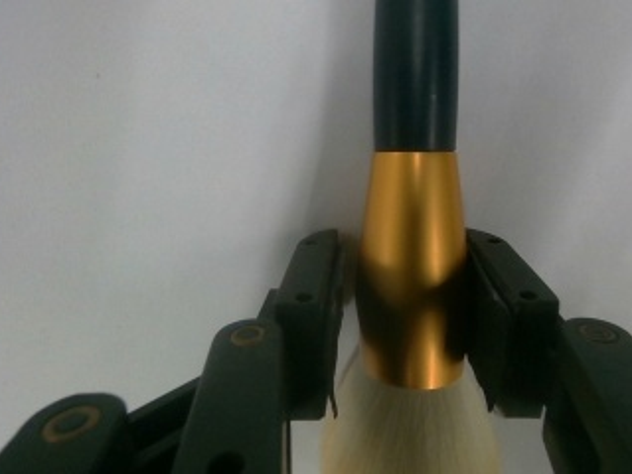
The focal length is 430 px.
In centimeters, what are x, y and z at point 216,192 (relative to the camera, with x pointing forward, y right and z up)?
(10.5, -2.3, 1.1)

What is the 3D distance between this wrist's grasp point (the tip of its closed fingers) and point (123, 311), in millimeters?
71

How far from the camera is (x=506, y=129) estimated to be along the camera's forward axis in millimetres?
98

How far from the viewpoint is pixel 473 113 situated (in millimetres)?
97

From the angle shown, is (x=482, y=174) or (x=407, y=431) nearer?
(x=407, y=431)

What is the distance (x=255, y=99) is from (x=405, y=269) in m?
0.053

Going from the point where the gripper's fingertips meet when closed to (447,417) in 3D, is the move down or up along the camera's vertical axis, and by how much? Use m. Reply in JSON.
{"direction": "down", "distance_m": 0.025}

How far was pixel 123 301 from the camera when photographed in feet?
0.372

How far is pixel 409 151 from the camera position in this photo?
0.238 ft

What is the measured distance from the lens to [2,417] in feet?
0.407

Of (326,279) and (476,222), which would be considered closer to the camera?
(326,279)

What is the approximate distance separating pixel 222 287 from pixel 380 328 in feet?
0.164

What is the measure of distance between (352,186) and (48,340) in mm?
88

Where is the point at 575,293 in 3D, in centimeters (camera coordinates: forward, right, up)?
(11.0, 7.0, -1.5)

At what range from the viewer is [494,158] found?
100mm

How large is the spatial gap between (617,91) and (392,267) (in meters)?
0.073

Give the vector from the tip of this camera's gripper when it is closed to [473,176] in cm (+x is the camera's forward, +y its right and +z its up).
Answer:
(-1.0, 1.8, 2.2)

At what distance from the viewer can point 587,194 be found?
102mm

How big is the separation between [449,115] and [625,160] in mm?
59

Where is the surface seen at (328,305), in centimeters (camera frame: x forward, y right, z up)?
(7.1, 0.2, -1.1)

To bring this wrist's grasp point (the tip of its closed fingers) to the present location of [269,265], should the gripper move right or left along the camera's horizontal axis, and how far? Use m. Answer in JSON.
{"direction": "left", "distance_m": 0.032}

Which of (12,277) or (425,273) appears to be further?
(12,277)

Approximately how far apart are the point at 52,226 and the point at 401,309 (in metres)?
0.086

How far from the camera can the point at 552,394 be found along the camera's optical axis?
63mm

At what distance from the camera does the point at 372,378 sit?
7.9 centimetres
